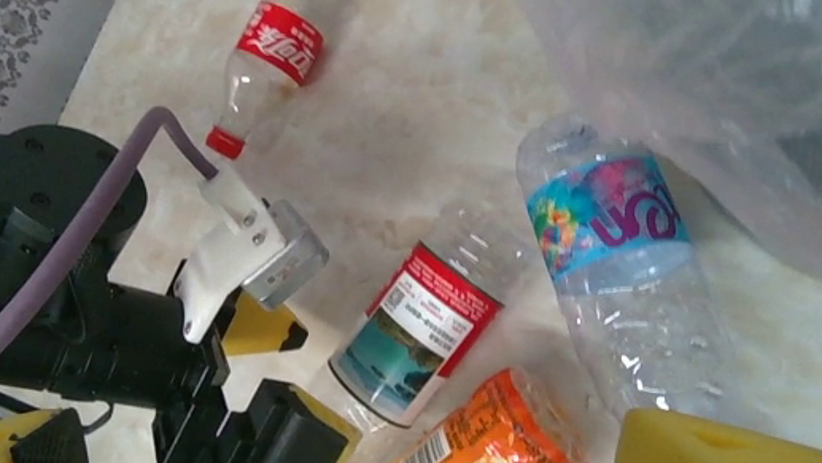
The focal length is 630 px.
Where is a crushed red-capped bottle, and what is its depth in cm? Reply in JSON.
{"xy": [274, 58], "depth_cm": 49.5}
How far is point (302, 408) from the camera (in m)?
0.281
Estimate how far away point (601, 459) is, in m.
0.326
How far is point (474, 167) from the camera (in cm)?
42.3
